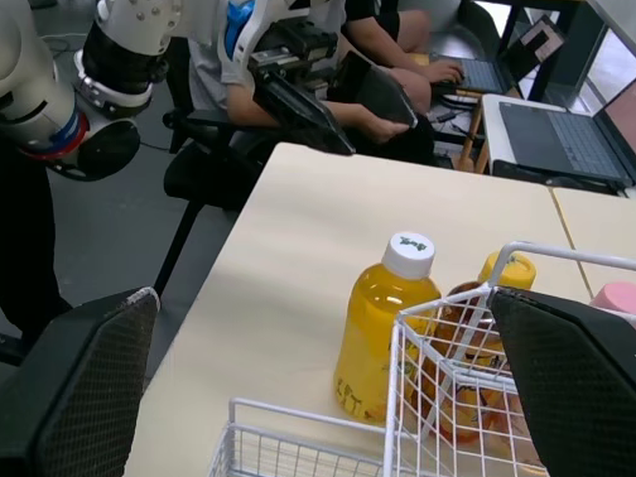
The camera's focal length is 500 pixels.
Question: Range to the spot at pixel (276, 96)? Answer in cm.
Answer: 31.0

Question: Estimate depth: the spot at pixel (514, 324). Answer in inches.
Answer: 3.8

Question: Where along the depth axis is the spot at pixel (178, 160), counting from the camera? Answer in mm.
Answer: 1196

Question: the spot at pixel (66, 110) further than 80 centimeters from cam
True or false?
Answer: False.

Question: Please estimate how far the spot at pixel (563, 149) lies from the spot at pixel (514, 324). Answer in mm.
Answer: 1097

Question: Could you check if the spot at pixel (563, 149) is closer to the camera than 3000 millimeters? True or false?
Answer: True.

